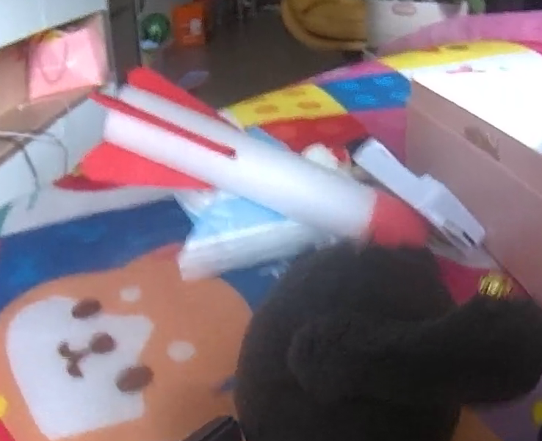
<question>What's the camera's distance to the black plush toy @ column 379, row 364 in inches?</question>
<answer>About 4.6 in.</answer>
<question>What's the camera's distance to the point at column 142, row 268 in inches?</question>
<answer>About 11.7 in.</answer>
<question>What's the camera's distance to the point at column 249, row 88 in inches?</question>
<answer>About 106.6 in.</answer>
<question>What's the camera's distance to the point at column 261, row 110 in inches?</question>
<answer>About 19.7 in.</answer>
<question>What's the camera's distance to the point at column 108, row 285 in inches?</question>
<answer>About 11.2 in.</answer>
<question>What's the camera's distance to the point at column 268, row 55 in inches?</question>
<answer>About 136.7 in.</answer>
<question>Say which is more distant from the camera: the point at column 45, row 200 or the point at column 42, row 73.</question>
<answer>The point at column 42, row 73.</answer>
